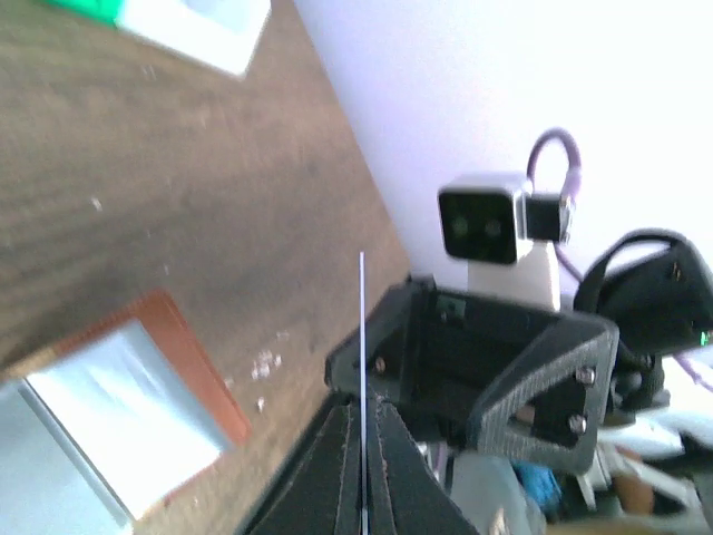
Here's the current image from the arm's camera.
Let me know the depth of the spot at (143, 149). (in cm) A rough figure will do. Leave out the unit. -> 31
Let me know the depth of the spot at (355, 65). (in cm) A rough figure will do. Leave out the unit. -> 65
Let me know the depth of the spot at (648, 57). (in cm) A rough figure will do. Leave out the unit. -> 53
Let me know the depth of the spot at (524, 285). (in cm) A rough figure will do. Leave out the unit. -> 23
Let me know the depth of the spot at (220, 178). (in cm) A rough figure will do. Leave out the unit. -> 37
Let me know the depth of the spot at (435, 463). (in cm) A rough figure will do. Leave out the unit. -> 54
